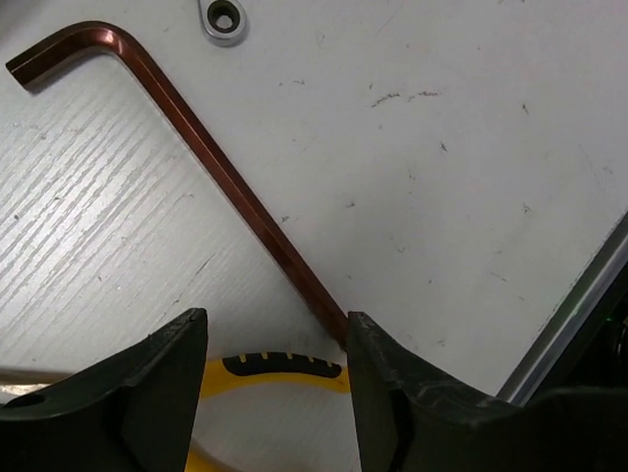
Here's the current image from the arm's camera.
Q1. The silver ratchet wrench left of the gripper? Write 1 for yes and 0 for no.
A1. 1

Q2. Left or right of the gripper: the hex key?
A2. left

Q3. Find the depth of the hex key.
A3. 0.174 meters

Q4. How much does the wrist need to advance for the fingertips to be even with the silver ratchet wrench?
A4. 0.121 meters

